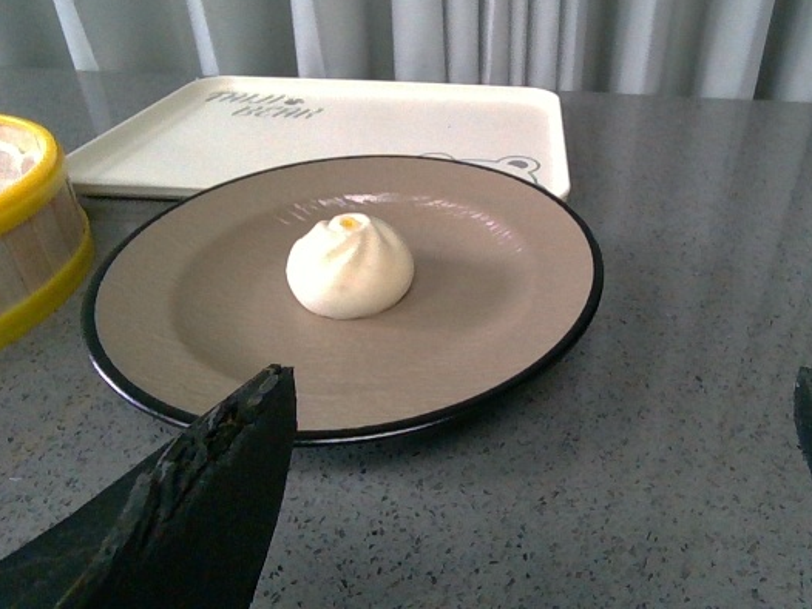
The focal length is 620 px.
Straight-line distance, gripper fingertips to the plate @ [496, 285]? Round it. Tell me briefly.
About 20 cm straight-line.
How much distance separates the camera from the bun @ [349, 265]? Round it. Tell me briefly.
27 cm or so.
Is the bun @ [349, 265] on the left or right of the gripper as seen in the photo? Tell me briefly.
Left, no doubt.
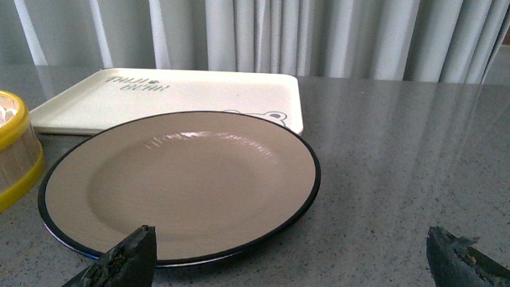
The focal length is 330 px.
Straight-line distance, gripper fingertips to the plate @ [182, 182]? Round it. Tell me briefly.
About 23 cm straight-line.
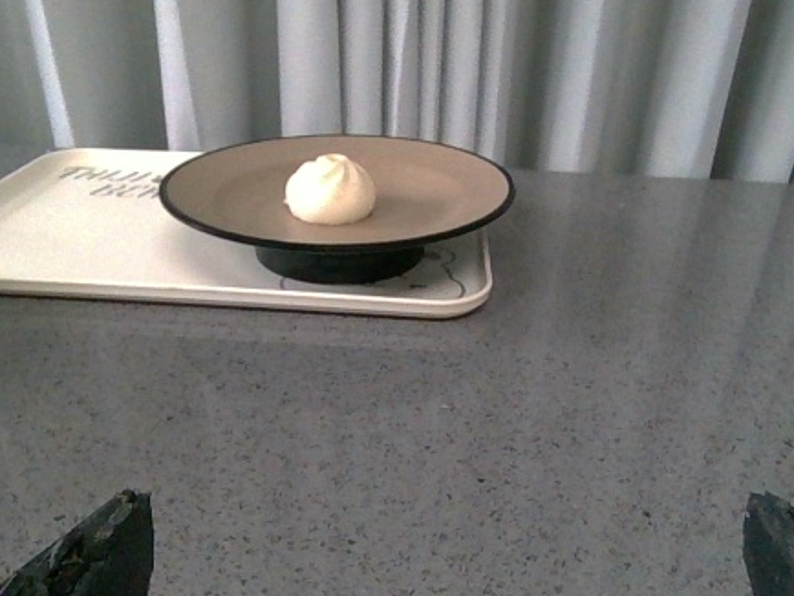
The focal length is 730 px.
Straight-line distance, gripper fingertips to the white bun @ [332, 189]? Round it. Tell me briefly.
About 38 cm straight-line.
